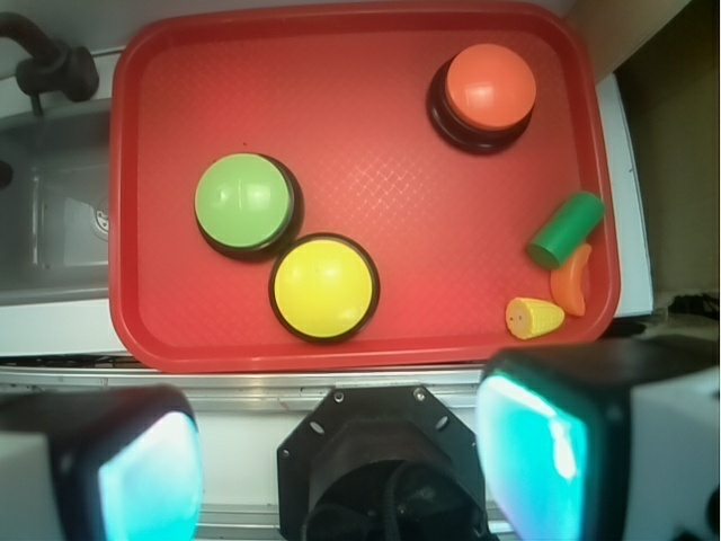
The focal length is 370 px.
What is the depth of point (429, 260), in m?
0.304
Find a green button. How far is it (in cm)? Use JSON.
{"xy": [245, 202], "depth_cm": 27.7}
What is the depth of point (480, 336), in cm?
29.9
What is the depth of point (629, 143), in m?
0.320
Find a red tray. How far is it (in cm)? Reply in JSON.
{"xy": [372, 135], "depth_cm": 31.0}
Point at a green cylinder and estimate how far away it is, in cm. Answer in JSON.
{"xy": [566, 229], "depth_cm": 27.8}
